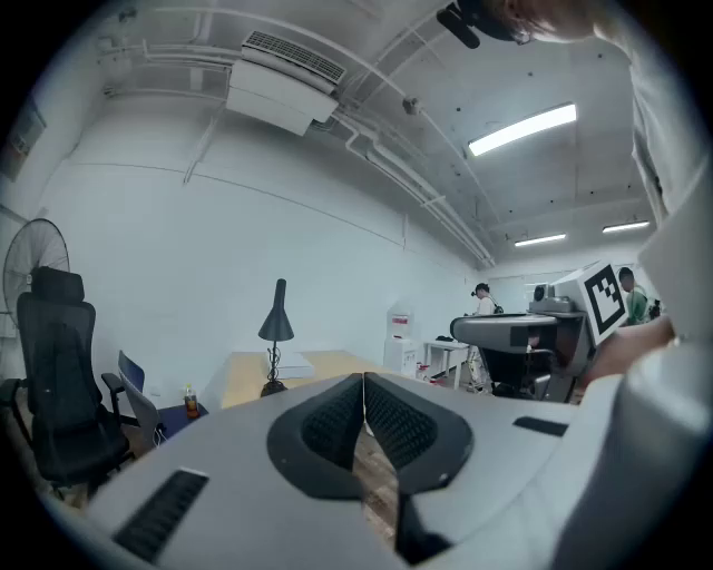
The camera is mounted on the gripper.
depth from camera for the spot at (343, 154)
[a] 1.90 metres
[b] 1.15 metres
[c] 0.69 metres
a
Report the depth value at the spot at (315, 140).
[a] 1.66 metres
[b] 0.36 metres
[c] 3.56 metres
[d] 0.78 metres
a
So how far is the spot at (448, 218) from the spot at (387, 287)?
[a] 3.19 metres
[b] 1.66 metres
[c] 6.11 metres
b
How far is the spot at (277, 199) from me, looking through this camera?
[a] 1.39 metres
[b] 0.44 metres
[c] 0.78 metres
a
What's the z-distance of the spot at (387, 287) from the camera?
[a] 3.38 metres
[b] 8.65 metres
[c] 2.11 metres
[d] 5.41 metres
c
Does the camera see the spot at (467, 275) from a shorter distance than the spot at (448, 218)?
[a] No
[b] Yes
a
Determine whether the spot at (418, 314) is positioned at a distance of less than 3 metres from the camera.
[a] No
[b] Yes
b
